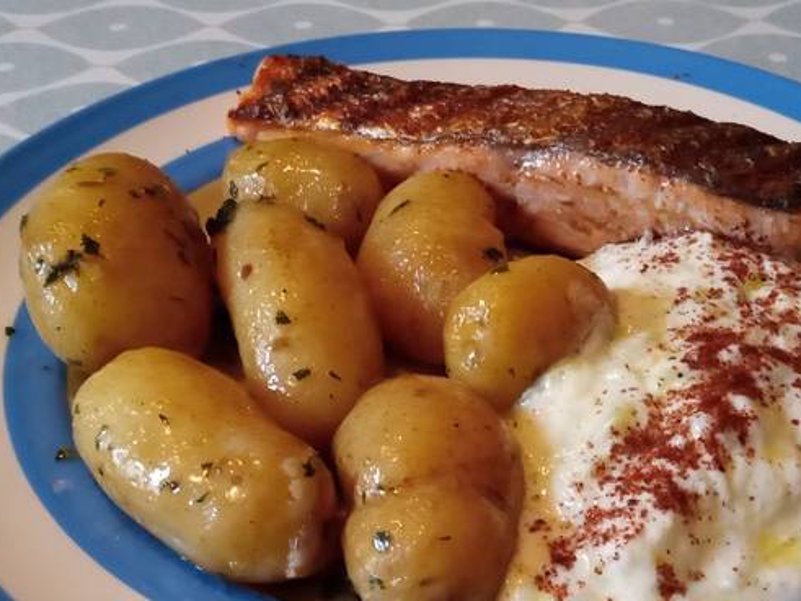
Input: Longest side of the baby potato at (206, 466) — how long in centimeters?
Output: 5.5 centimeters.
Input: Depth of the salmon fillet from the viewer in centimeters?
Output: 37.9 centimeters.
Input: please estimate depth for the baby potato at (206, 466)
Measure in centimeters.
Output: 30.0 centimeters.
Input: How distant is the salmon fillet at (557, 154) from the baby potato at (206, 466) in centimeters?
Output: 12.4 centimeters.
